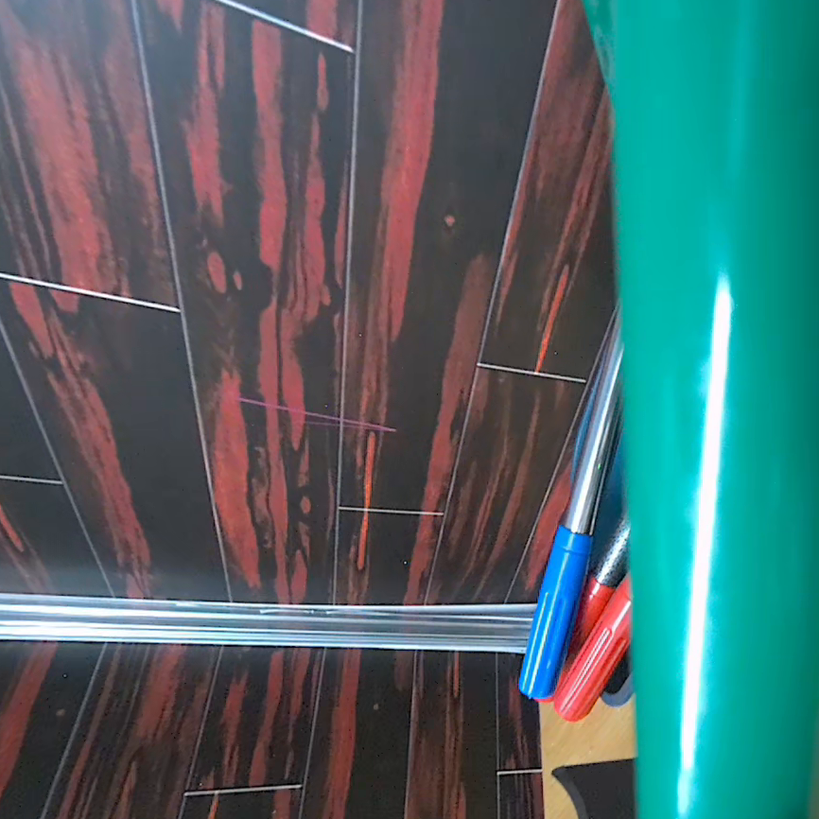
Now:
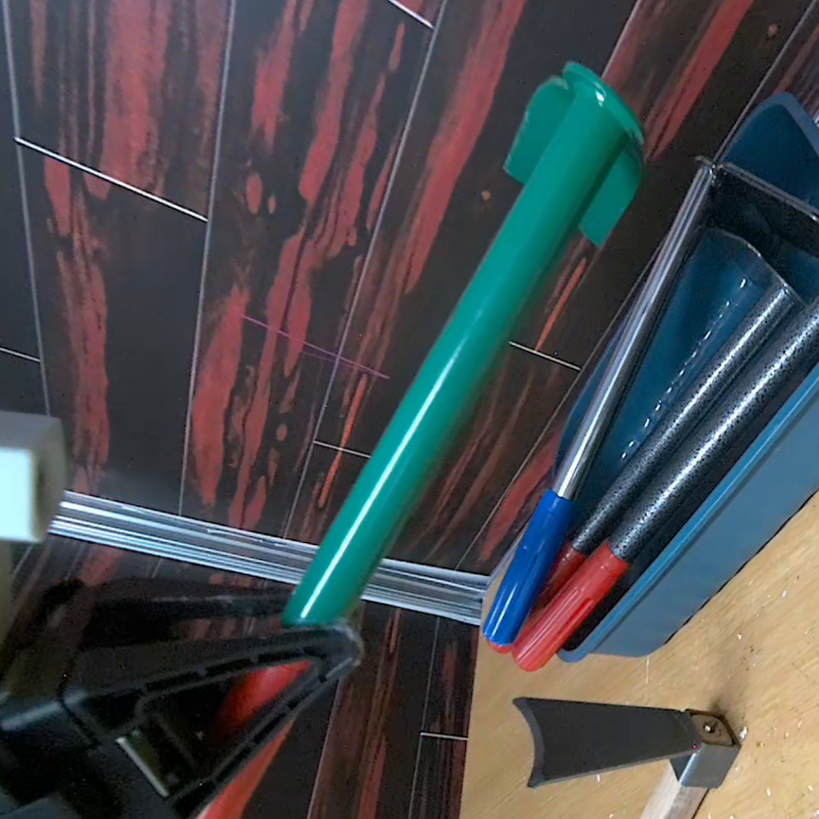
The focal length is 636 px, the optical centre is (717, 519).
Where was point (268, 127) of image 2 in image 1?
[213, 200]
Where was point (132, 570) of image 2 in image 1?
[198, 663]
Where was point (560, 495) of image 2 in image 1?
[574, 530]
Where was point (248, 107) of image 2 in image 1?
[188, 184]
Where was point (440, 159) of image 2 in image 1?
[394, 193]
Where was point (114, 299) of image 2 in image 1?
[114, 408]
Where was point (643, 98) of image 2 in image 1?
[593, 75]
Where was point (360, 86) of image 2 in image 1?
[295, 134]
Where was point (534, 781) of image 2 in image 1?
out of view
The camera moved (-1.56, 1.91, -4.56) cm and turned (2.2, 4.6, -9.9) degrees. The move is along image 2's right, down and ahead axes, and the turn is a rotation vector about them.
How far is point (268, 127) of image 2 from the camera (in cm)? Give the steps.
In image 1: (213, 200)
Lens distortion: small, but non-square pixels can throw off triangulation
Depth ≈ 48.1 cm
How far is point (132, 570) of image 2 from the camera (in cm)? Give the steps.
In image 1: (198, 663)
Lens distortion: small, but non-square pixels can throw off triangulation
Depth ≈ 79.2 cm
